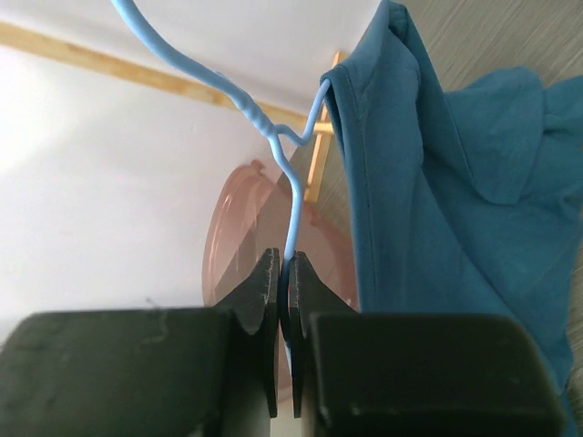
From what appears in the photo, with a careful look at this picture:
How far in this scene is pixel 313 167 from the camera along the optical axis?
656 mm

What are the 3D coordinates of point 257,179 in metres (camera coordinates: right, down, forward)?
(-0.071, -0.077, 0.717)

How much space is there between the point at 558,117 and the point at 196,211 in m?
0.646

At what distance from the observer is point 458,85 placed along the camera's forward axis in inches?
18.16

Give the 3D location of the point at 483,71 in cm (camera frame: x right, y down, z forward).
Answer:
(23.5, -18.1, 43.6)

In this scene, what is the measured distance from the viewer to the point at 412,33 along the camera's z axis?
0.250m

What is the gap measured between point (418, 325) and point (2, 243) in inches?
32.70

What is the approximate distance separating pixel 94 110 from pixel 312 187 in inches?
14.96

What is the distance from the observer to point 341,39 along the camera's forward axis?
616 mm

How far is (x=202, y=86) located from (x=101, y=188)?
0.300 meters

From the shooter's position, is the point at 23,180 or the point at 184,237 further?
the point at 184,237

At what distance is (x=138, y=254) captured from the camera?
80.4cm

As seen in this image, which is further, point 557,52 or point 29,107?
point 29,107

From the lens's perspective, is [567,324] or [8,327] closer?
[567,324]

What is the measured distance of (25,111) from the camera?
517 mm

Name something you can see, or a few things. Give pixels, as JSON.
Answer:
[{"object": "hanger", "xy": [261, 123]}]

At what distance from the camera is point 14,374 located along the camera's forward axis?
34 millimetres

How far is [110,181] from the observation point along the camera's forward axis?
650 mm
